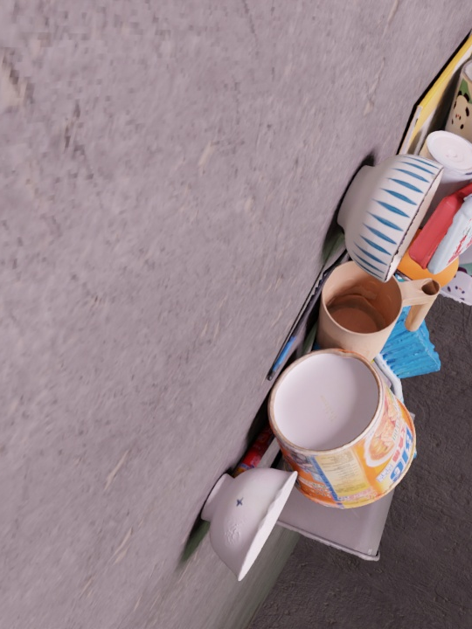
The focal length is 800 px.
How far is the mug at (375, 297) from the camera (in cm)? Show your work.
Edges: (320, 296), (424, 321)
True size ≈ 11.4 cm
Size in pixels = sqrt((424 - 320)^2 + (321 - 296)^2) = 107 px
Distance = focal length * true size / size in pixels = 800 * 11.4 / 107 = 85.2 cm
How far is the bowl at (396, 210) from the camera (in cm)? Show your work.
Edges: (421, 156), (363, 270)
True size ≈ 11.4 cm
Size in pixels = sqrt((421 - 363)^2 + (270 - 156)^2) = 128 px
Distance = focal length * true size / size in pixels = 800 * 11.4 / 128 = 71.2 cm
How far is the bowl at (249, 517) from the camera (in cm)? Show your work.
Edges: (294, 472), (236, 579)
True size ≈ 12.1 cm
Size in pixels = sqrt((294 - 236)^2 + (579 - 472)^2) = 122 px
Distance = focal length * true size / size in pixels = 800 * 12.1 / 122 = 79.3 cm
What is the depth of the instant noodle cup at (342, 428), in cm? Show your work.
Edges: (341, 349), (341, 508)
True size ≈ 16.7 cm
Size in pixels = 508 - 349 = 159 px
Distance = focal length * true size / size in pixels = 800 * 16.7 / 159 = 84.0 cm
